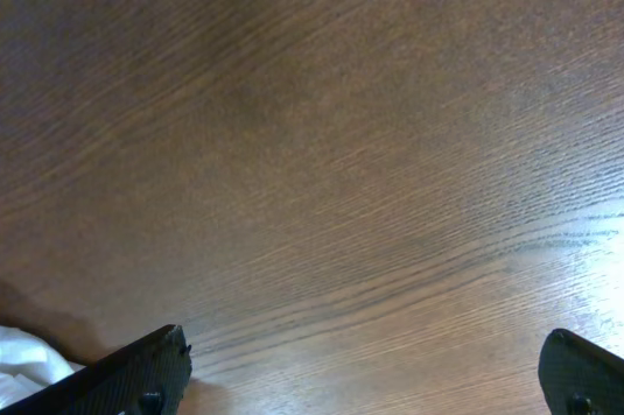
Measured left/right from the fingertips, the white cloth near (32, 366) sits 26.8 cm left.
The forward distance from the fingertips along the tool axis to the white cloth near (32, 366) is 14.8 cm.
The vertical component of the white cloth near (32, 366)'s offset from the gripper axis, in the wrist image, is 17.0 cm down.
